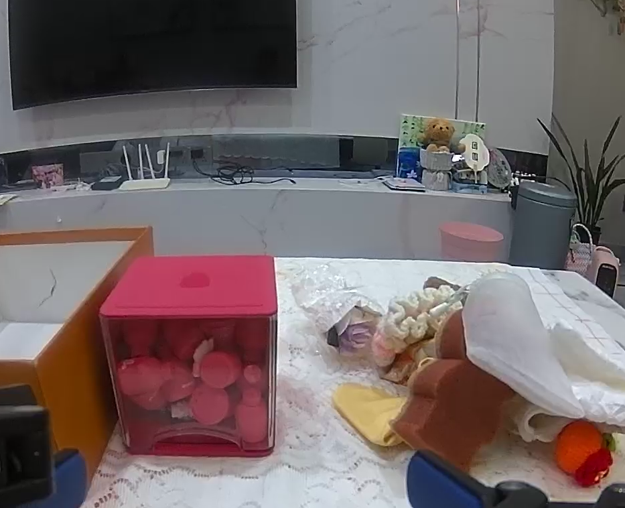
Input: Seen from the camera, which is farther off, the brown plush at 451,412 or the point at 390,86?
Output: point at 390,86
Input: Depth of the yellow cloth at 364,409 minus depth of the white cloth at 559,352, in centimetres? Number only.
Output: 6.9
Input: what depth is the orange crochet toy at 582,449 at
Give it in centimetres. Number only.
Output: 30.9
Input: Check which of the point at 419,269 and the point at 405,105 is farther from the camera.
Output: point at 405,105
Input: Q: distance between the point at 373,23 and the white cloth at 559,352, in centimetres? Number only.
Output: 189.2
Input: Not the pixel distance, the real one: how far is the orange crochet toy at 582,449 from the yellow cloth at 364,409, in centimetres? Number only.
Output: 17.8
Input: whats closer to the camera the point at 237,374 or the point at 373,23
Output: point at 237,374
